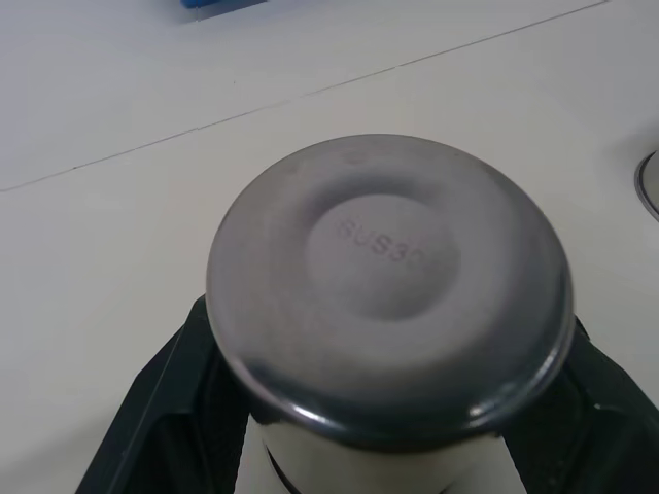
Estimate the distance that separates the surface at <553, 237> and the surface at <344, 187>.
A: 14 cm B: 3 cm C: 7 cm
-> B
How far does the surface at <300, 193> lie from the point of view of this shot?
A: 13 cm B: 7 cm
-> B
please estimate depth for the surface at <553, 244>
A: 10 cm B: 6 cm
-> B
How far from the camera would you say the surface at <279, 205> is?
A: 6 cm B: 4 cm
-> A
